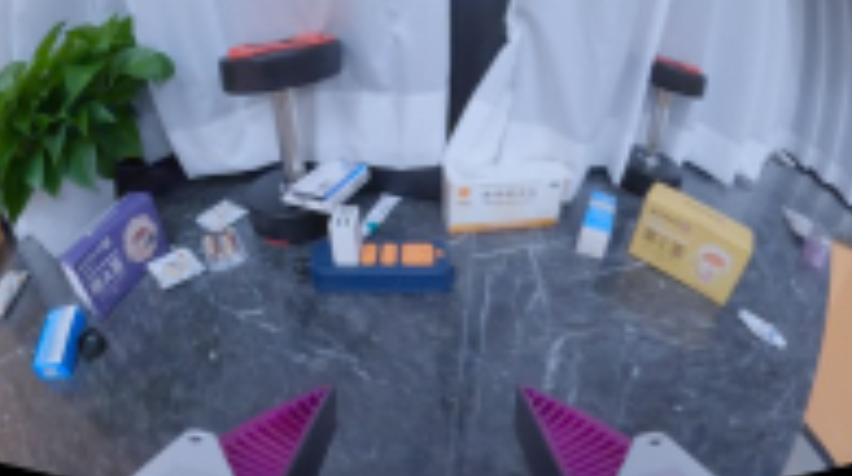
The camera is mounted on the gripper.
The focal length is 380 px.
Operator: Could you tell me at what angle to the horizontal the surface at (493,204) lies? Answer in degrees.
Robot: 89
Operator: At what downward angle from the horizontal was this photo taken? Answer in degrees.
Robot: 35
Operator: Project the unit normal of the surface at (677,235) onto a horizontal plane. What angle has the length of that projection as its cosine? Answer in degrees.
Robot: 1
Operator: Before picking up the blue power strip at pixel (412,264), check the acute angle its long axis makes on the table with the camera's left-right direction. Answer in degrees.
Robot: 2
